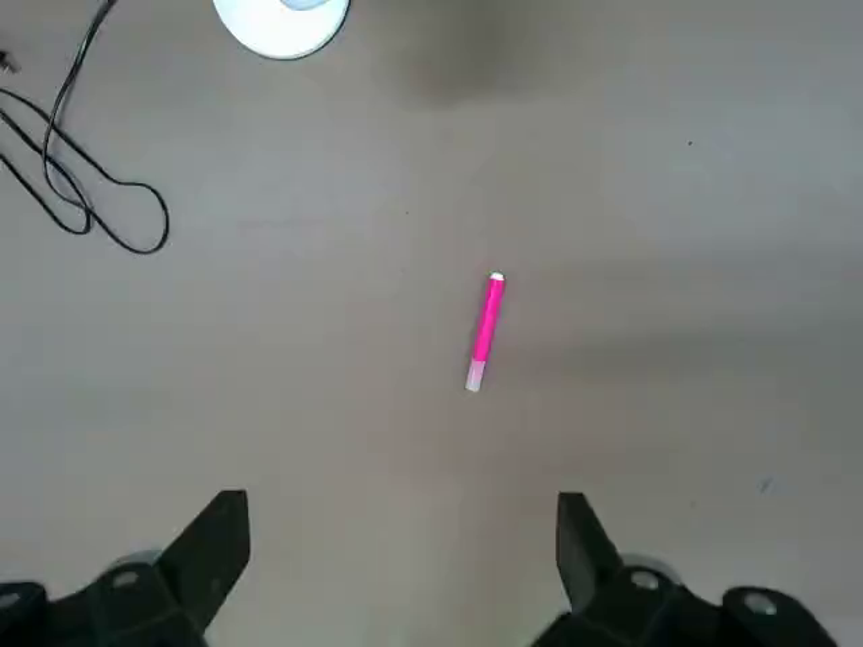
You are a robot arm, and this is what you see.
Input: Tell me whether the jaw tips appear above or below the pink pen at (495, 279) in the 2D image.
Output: The jaw tips appear below the pink pen at (495, 279) in the 2D image.
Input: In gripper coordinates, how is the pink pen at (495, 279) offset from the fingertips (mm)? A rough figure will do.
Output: It's 66 mm to the right, 54 mm up and 411 mm forward.
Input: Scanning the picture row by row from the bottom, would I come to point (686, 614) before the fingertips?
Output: Yes.
